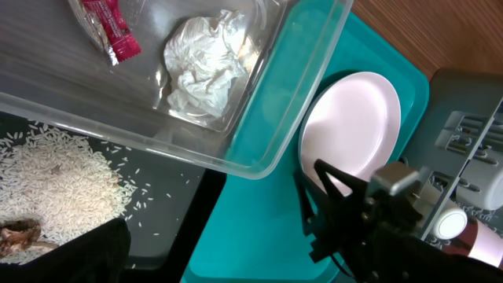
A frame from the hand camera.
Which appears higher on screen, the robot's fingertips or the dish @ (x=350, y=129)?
The dish @ (x=350, y=129) is higher in the image.
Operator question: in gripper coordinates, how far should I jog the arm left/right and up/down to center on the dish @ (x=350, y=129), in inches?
Move the gripper 5.8 in right and 3.1 in down.
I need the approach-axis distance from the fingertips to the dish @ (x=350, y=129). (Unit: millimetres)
Roughly 282 mm.
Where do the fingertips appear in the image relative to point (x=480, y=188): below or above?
The fingertips appear below point (x=480, y=188) in the image.
